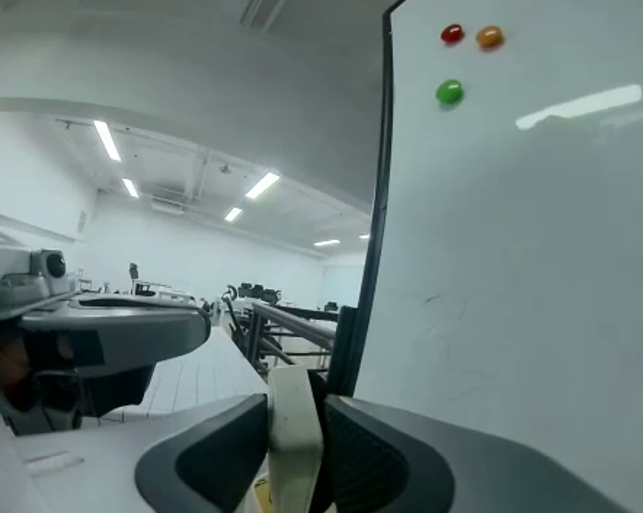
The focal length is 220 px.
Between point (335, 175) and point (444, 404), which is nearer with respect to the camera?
point (444, 404)

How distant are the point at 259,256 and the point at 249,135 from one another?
13.315ft

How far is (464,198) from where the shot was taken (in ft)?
0.538

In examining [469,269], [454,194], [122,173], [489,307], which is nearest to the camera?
[489,307]

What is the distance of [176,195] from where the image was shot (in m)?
4.794

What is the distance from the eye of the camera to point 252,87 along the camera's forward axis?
161.9 centimetres

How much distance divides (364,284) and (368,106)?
2.709 meters

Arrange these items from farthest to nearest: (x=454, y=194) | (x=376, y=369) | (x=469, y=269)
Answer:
(x=376, y=369), (x=454, y=194), (x=469, y=269)

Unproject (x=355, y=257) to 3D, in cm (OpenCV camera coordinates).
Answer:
(89.2, 2.9, 573.4)

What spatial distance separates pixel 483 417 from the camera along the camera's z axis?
0.345 feet

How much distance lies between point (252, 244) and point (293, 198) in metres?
1.550

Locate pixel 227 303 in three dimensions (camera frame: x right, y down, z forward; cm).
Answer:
(-109.5, 52.7, 238.2)

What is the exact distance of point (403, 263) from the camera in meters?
0.205

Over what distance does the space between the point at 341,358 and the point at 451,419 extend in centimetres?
13.2

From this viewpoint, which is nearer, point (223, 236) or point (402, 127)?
point (402, 127)

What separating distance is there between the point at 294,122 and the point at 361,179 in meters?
0.850

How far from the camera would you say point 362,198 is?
89.01 inches

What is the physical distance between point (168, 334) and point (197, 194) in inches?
231.86

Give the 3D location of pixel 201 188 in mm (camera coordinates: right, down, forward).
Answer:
(-2824, -1708, 4810)

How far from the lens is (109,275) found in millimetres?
4056

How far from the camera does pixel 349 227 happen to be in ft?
18.608

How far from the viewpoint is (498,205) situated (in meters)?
0.139

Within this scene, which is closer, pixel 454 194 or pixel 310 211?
pixel 454 194
